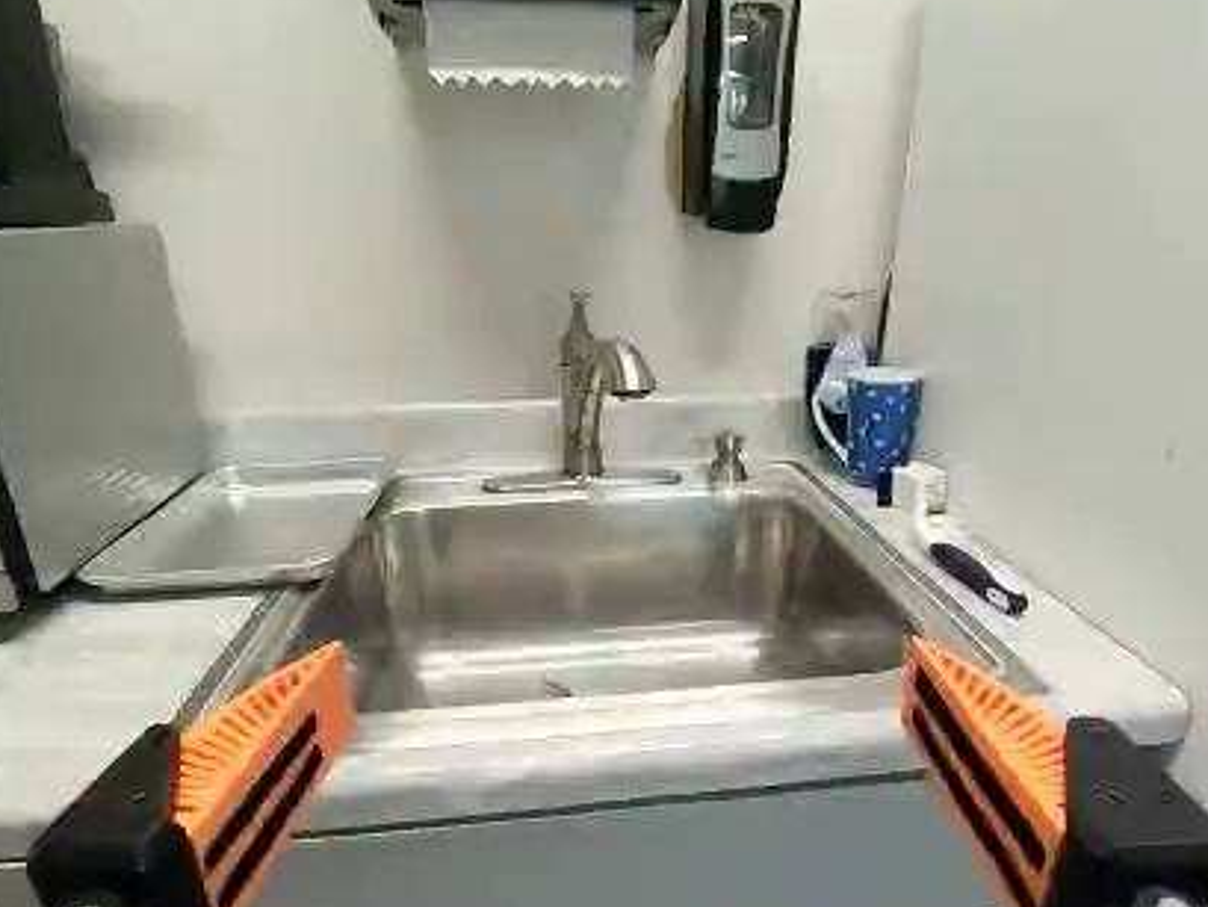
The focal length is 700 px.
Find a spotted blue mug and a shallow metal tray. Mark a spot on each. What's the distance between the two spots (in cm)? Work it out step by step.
Spotted blue mug: at (884, 397), depth ≈ 84.7 cm
Shallow metal tray: at (261, 524), depth ≈ 79.4 cm
Difference in the image plane ≈ 74.0 cm
Depth difference = 84.7 - 79.4 = 5.3 cm
Straight-line distance = √(difference in the image plane² + depth difference²) = √(74.0² + 5.3²) = 74.2 cm
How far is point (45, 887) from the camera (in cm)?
10.2
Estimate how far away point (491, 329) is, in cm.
95.1
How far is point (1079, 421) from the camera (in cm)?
60.6
